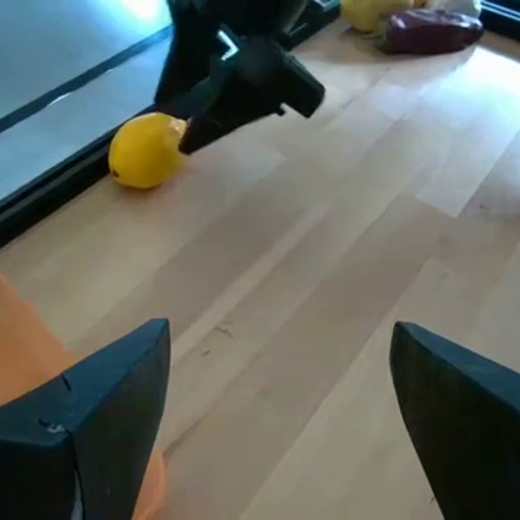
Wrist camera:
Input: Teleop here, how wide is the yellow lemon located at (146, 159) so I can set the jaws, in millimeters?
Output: 52 mm.
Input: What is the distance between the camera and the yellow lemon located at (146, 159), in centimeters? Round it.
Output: 35 cm.
